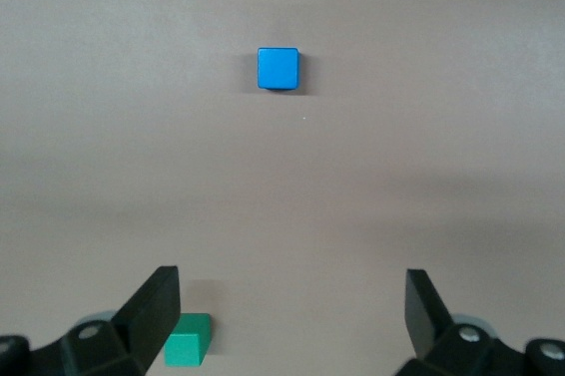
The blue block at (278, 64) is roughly 5.0 cm across.
